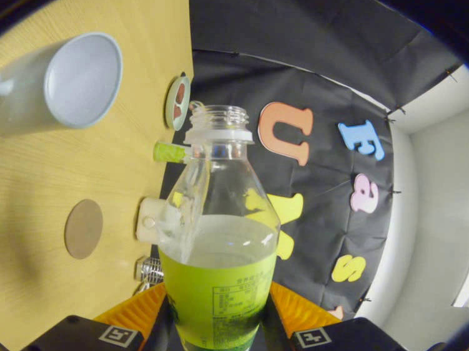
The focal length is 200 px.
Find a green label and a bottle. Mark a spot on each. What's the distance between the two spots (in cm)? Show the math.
Green label: at (216, 295), depth ≈ 8.9 cm
Bottle: at (218, 224), depth ≈ 9.0 cm
Offset in the image plane ≈ 4.1 cm
Depth offset = 9.0 - 8.9 = 0.1 cm
Total distance = √(offset in the image plane² + depth offset²) = √(4.1² + 0.1²) = 4.1 cm
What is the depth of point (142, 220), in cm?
54.6
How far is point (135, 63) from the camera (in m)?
0.316
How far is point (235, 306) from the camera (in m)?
0.092
